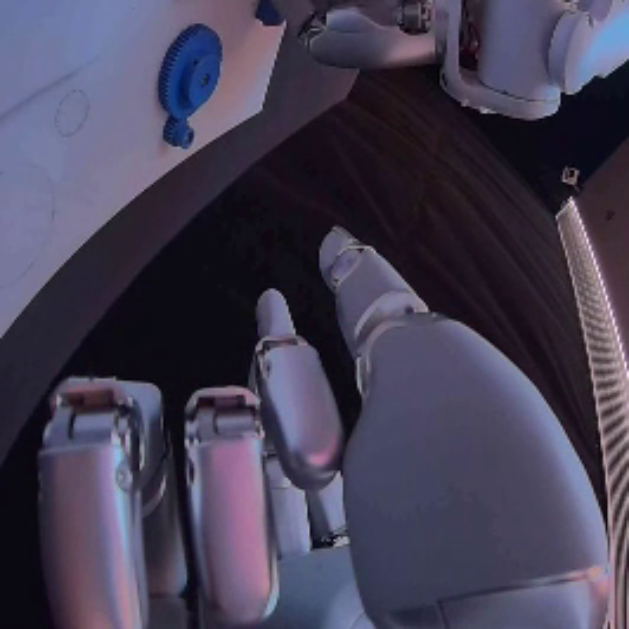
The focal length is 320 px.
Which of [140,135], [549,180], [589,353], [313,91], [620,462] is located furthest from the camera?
[549,180]

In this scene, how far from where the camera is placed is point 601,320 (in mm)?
1314

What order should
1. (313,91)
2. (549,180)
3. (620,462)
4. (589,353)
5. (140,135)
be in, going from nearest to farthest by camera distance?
1. (140,135)
2. (313,91)
3. (620,462)
4. (589,353)
5. (549,180)

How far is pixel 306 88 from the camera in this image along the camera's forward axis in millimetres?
479

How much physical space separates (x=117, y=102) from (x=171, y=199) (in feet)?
0.482

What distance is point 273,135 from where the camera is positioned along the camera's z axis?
0.480m

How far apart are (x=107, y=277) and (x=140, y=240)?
4.6cm

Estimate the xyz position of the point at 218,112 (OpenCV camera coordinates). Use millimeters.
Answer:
(-100, -165, 300)

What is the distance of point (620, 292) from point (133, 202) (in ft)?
6.989

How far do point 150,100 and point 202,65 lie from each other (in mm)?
43

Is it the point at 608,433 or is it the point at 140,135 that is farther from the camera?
the point at 608,433

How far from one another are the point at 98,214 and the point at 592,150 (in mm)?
3233

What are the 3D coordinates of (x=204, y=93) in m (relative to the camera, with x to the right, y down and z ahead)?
(-0.090, -0.141, 0.229)

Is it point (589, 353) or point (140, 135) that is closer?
point (140, 135)

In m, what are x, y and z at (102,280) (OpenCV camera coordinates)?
(-0.199, -0.030, 0.267)

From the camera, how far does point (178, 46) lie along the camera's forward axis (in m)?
0.190

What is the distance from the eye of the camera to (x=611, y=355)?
1162 millimetres

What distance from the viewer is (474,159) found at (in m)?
1.743

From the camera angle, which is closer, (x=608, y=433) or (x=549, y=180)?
(x=608, y=433)

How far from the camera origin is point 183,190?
0.333 m

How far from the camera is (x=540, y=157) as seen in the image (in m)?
2.140

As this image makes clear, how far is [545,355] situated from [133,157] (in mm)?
1463

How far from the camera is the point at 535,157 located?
7.062ft
